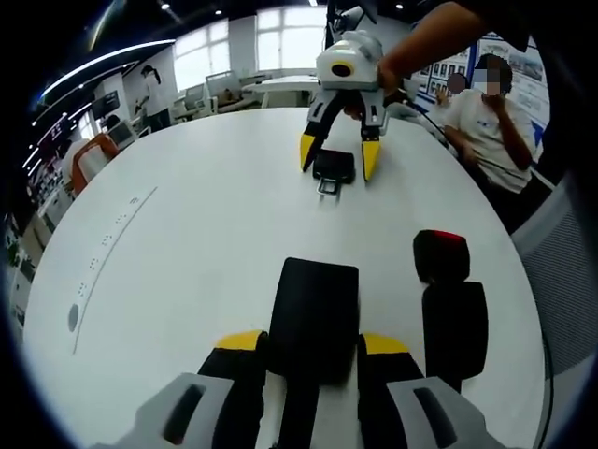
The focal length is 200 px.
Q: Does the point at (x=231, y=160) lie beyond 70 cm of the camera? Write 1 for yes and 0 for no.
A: 0
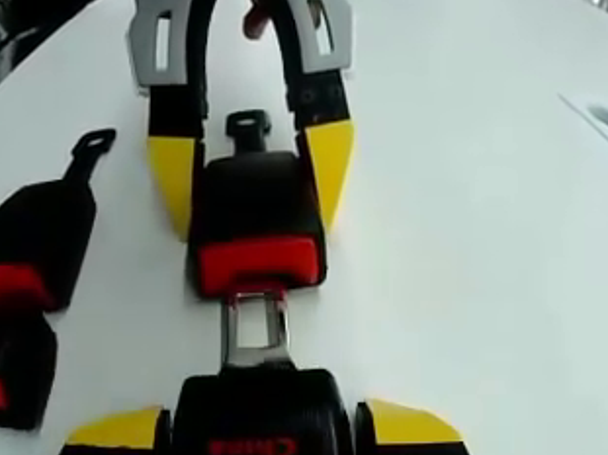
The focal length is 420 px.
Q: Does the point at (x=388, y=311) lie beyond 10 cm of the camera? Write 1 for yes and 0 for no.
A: 1
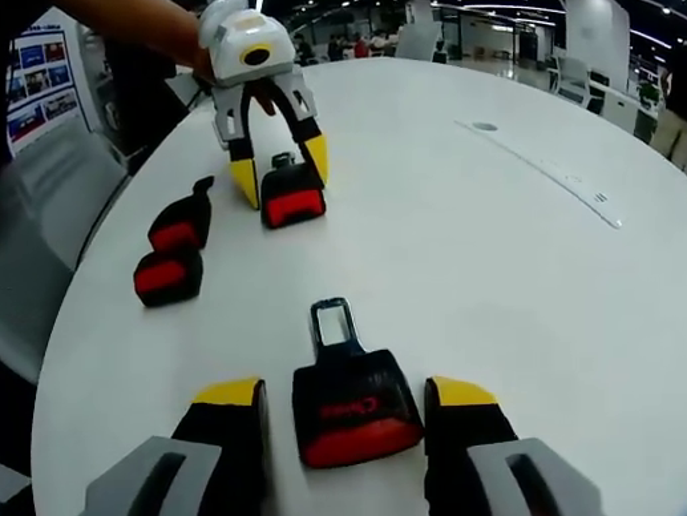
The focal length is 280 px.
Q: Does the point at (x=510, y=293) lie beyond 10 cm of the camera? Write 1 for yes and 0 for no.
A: 1
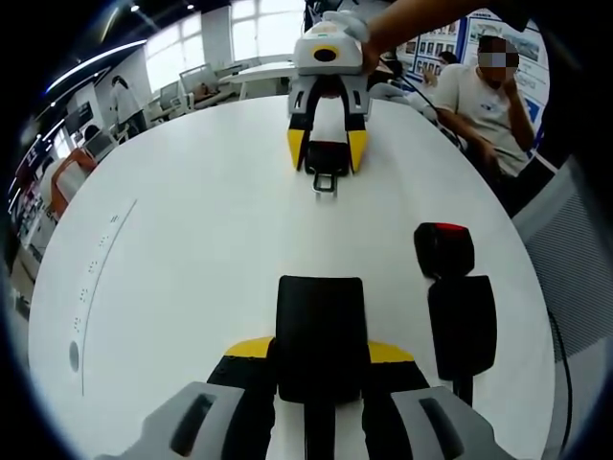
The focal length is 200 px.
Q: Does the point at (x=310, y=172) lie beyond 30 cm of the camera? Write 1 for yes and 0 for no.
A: 0
